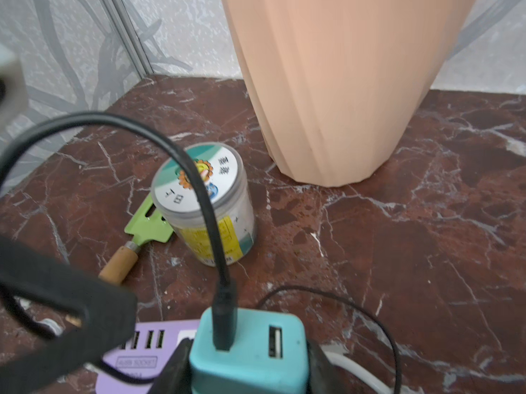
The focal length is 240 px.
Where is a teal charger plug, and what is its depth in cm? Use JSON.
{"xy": [250, 382], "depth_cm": 7.4}
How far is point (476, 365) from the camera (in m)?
0.168
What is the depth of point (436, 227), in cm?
22.9
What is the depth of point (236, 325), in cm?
8.0
